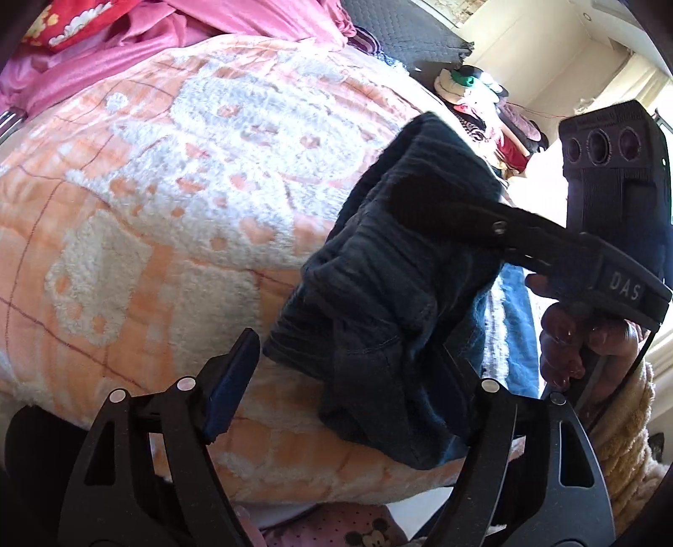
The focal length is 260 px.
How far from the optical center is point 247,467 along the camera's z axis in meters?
0.098

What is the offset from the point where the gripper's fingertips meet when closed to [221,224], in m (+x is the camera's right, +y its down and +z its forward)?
(-0.065, -0.060, 0.006)

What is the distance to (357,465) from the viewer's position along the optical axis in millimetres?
127

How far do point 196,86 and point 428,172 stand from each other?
26.5 centimetres

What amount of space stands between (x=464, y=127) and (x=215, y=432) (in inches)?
75.55

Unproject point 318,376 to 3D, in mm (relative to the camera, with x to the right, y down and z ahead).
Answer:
(-8, 53, 119)

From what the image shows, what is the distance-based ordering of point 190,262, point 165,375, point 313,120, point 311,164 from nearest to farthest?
1. point 165,375
2. point 190,262
3. point 311,164
4. point 313,120

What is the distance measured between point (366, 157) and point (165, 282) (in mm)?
249

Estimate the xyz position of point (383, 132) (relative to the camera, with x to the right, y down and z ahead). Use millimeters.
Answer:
(72, -202, 344)

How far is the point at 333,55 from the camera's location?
0.670 metres

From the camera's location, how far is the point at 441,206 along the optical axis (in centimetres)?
8.2

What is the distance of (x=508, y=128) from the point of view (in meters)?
1.423

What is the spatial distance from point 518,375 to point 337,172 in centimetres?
28.4

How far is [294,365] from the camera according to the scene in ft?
0.394

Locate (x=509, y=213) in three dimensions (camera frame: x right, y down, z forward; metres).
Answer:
(0.059, -0.019, 0.072)

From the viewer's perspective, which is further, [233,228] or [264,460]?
[233,228]

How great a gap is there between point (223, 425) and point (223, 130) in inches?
8.69

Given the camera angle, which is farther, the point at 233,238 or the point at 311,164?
the point at 311,164

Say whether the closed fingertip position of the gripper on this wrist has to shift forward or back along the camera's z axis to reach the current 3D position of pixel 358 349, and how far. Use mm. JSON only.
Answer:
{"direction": "back", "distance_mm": 33}

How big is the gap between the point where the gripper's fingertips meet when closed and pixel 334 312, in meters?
0.037

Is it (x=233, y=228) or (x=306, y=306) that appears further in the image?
(x=233, y=228)

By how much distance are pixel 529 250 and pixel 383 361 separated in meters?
0.068

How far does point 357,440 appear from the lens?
0.123 m

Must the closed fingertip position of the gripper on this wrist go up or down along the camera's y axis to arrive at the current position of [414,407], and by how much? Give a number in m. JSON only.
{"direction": "down", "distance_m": 0.026}

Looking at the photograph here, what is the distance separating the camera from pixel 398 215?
8.9cm

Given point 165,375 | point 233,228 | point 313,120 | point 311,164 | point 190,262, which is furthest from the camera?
point 313,120

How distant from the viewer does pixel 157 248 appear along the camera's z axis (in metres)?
0.112
